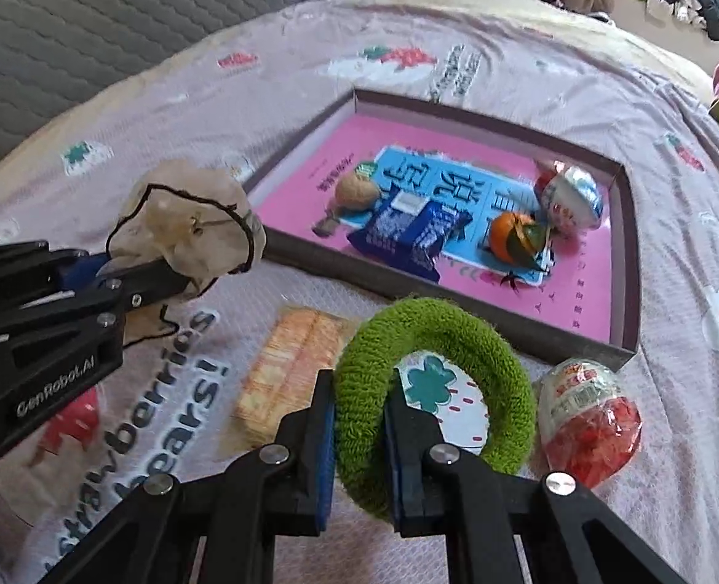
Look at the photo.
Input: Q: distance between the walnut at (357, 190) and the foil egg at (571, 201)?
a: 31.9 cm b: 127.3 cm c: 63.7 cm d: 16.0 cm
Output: d
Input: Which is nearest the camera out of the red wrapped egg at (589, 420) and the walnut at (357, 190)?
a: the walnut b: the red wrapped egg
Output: b
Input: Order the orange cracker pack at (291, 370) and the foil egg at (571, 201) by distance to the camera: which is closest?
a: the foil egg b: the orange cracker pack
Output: b
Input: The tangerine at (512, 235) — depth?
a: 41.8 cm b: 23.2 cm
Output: b
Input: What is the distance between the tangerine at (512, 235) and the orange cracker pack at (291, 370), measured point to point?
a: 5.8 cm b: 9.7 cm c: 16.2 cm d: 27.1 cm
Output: c
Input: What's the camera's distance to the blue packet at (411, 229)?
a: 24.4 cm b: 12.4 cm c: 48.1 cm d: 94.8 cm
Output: a
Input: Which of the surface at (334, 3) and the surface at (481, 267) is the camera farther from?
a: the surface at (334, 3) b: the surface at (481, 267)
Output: a
